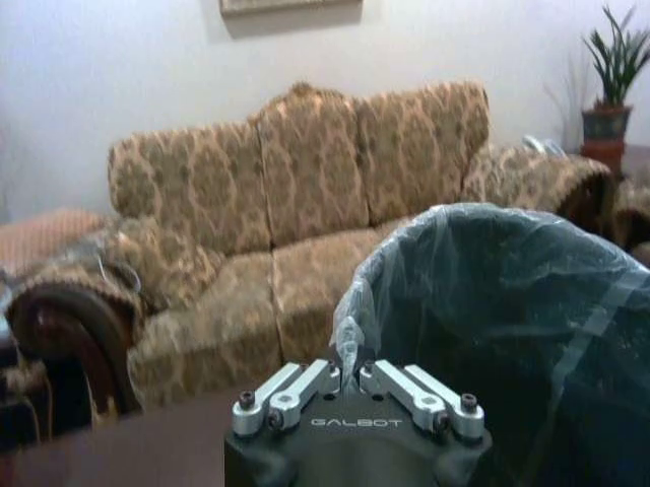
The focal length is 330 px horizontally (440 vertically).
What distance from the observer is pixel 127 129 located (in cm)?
181.5

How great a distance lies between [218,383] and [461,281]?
1096 mm

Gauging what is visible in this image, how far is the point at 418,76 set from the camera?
2.09m

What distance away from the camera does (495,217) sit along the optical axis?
275mm

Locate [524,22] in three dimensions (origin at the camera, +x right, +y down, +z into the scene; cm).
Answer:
(127.1, -109.4, 213.9)

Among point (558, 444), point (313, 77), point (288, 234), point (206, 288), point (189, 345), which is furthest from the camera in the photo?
point (313, 77)

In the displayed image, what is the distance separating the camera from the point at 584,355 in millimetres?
258

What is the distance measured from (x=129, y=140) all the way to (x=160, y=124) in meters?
0.30

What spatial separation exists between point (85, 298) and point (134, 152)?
69.5 centimetres

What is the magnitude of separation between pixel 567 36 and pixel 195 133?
2.43 meters

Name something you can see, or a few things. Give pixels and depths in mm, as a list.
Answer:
- bin (498, 314): 290 mm

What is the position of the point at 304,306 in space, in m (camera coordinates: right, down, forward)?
(-0.095, 0.168, 1.218)

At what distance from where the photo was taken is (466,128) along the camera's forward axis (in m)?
1.85

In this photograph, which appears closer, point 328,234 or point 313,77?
point 328,234

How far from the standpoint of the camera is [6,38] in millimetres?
1648

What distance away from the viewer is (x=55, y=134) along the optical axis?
1.78 meters

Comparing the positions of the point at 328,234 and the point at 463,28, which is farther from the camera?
the point at 463,28

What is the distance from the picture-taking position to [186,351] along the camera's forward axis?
1.16 metres
